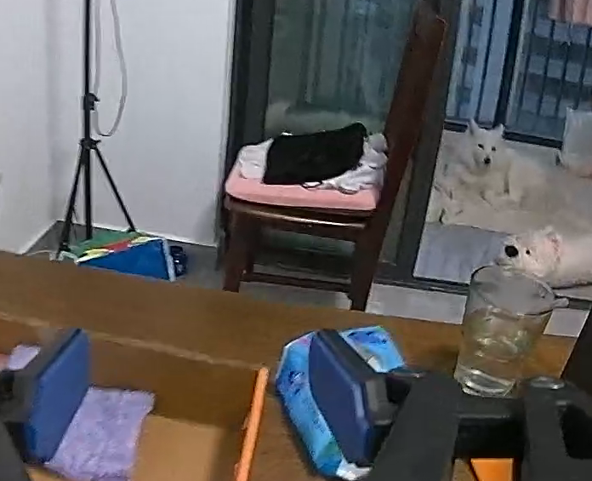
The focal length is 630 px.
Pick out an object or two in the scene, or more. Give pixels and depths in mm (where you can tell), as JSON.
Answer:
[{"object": "drinking glass", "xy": [502, 333]}, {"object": "fuzzy purple cloth", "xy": [106, 439], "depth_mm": 452}, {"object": "blue tissue pack", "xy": [310, 405]}]

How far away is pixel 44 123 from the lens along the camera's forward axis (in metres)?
1.93

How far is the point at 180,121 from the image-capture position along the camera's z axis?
6.290 feet

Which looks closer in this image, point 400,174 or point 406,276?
point 400,174

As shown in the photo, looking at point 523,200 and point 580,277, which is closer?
point 580,277

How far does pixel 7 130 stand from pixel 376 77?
46.07 inches

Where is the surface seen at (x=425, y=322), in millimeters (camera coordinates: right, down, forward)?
(143, 90, 683)

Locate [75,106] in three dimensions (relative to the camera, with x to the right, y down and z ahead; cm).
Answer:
(-70.9, -43.0, 192.5)

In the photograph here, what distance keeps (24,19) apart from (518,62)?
2.65 meters

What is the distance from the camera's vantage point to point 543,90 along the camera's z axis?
336.0 cm

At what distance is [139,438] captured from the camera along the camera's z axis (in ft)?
1.57

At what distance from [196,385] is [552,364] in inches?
14.68

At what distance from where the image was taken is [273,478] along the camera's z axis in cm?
46.8

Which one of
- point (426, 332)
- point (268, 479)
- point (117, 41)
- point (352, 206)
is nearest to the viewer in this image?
point (268, 479)

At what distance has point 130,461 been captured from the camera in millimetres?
441

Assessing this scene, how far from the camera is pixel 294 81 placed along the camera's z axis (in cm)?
200.3

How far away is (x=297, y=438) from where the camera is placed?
511 mm
